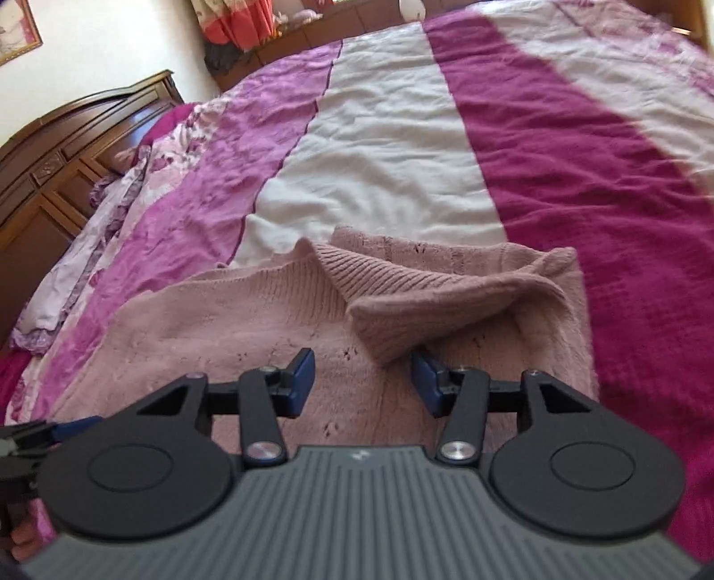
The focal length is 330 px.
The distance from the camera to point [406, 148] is 36.9 centimeters.
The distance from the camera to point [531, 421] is 6.2 centimeters.
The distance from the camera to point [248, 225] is 38.6 centimeters.
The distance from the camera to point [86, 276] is 62.7 centimeters.
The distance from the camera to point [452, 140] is 33.9 centimeters.
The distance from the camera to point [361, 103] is 56.9 centimeters.
